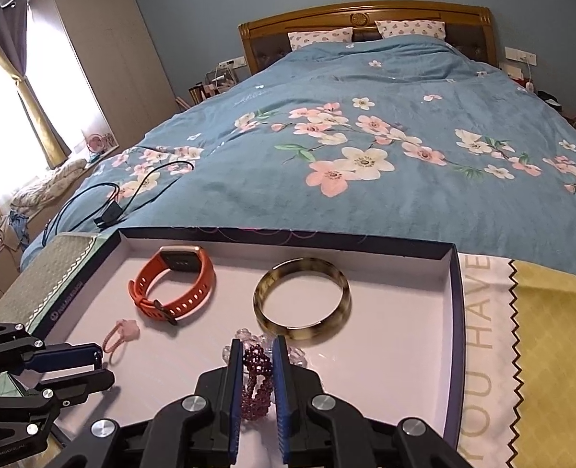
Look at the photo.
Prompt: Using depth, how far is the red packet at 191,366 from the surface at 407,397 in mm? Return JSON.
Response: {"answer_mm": null}

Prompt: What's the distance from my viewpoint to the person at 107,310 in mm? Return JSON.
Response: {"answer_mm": null}

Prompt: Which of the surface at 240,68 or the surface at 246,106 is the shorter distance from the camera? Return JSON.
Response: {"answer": "surface at 246,106"}

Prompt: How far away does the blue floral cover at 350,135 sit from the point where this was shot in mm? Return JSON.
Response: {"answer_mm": 531}

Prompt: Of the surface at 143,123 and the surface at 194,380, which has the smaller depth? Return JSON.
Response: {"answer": "surface at 194,380"}

